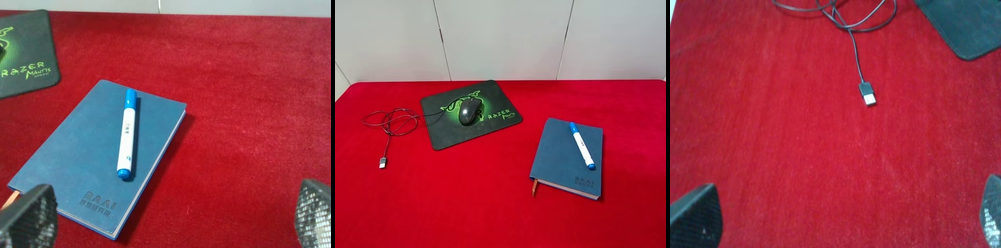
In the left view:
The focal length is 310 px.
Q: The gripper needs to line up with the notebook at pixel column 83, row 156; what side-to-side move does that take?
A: Roughly 11.0 cm left for the notebook at pixel column 83, row 156.
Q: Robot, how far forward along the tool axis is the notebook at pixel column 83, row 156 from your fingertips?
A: Still 26.6 cm.
